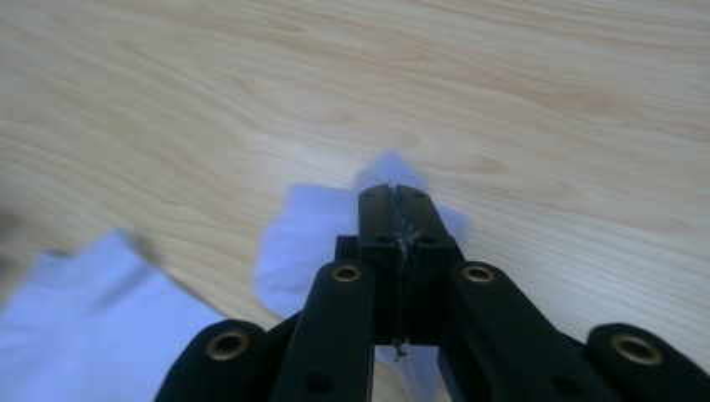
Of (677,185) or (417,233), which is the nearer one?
(417,233)

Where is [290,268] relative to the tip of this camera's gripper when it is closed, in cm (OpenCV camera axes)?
(-4.1, 2.6, 7.4)

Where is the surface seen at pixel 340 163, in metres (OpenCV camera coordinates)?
(-0.007, -0.022, 0.211)

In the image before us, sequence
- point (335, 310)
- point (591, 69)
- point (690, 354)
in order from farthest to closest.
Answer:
1. point (591, 69)
2. point (690, 354)
3. point (335, 310)

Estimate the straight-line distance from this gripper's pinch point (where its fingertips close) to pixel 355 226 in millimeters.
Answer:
80

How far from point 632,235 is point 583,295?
0.040 metres

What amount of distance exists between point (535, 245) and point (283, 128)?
0.157m

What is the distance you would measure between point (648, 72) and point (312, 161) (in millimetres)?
204

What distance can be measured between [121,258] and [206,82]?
0.135 m

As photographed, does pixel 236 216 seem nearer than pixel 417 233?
No

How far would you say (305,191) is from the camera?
0.674 feet

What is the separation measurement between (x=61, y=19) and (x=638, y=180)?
17.81 inches

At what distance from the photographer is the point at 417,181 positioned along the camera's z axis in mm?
199

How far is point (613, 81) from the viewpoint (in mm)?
212

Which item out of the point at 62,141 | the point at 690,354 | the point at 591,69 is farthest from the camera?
the point at 62,141

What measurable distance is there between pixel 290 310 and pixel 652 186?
0.625 ft

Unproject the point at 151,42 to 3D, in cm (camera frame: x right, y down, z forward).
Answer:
(-16.0, -12.6, 28.6)

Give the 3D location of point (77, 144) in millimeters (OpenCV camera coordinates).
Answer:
(-188, -39, 246)

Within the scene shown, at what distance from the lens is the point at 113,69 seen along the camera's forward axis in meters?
0.277

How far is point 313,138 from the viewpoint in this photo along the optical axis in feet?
0.726

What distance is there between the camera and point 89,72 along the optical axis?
280mm

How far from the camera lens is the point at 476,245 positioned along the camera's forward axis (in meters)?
0.179

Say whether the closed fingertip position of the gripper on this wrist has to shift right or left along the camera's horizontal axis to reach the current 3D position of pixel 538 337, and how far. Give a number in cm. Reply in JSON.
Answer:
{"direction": "right", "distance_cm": 2.0}

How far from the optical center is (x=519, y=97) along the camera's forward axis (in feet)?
0.707

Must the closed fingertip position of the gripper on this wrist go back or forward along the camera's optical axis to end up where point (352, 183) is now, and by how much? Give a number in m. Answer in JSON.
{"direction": "forward", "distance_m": 0.092}

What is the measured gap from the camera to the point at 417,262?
0.077 metres
